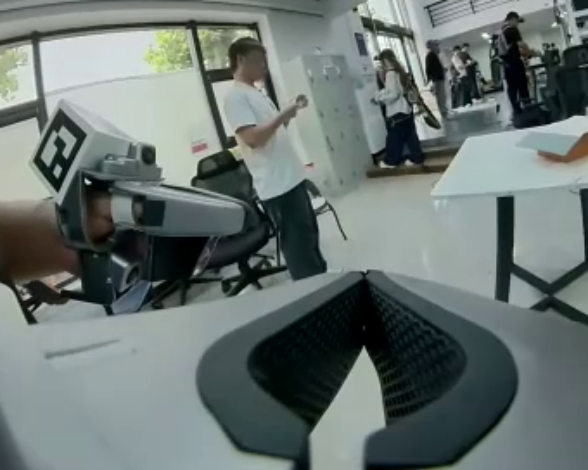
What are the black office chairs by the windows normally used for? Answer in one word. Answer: Sitting
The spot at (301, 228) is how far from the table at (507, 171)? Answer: 101 cm
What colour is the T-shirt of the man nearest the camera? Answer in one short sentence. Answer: His T-shirt is white.
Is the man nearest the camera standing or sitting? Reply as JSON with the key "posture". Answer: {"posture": "standing"}
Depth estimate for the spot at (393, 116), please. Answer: 284 cm
